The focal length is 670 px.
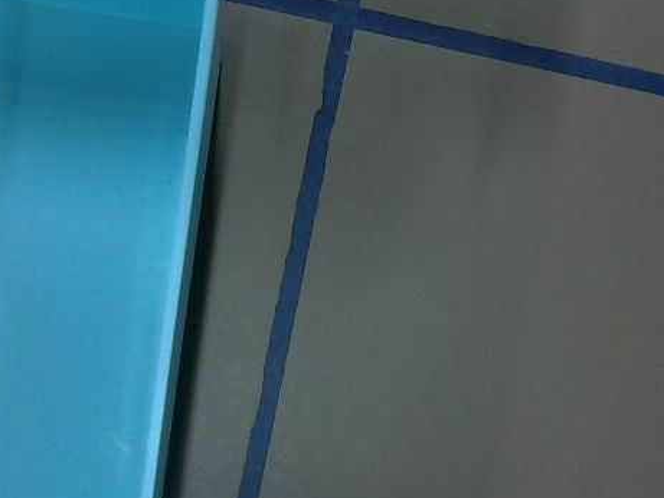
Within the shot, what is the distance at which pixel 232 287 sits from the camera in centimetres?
32.8

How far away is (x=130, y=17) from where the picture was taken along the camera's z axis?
306 millimetres

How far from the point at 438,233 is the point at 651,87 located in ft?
0.421

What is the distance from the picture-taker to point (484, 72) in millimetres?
320

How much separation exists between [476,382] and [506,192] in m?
0.098

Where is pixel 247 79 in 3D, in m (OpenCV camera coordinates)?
(-0.040, -0.081, 0.314)

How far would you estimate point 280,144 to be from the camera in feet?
1.048

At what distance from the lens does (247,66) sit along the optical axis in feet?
1.027

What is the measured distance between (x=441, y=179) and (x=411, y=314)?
69mm

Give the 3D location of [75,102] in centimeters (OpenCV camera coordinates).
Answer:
(-12.0, -6.9, 31.0)

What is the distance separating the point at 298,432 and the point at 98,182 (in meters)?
0.158

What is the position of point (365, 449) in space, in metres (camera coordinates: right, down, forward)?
(0.017, 0.102, 0.345)

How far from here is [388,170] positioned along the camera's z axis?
0.324 metres

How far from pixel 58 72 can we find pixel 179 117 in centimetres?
5.9

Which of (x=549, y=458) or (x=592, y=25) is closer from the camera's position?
(x=592, y=25)

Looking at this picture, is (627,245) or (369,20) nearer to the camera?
(369,20)

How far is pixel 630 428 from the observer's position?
0.352 metres

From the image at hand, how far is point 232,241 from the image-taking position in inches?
12.78

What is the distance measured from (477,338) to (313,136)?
0.431ft

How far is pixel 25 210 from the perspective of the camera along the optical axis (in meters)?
0.316
